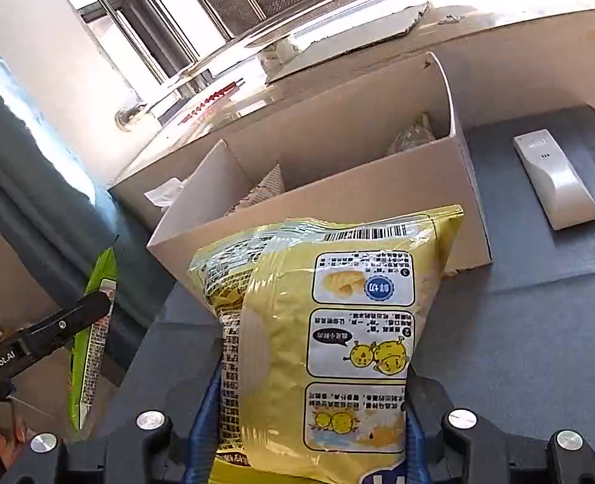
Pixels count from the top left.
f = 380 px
Prompt: How far away does the spot at pixel (479, 30) sit from the point where this was shot? No need to be exact.
Response: Around 34 cm

Prompt: What's the depth to the spot at pixel (405, 27)? No need to be exact.
Response: Around 46 cm

Prompt: Straight-line distance, the spot at pixel (569, 150) to the spot at pixel (59, 419)? No need to be exact.
Response: Around 129 cm

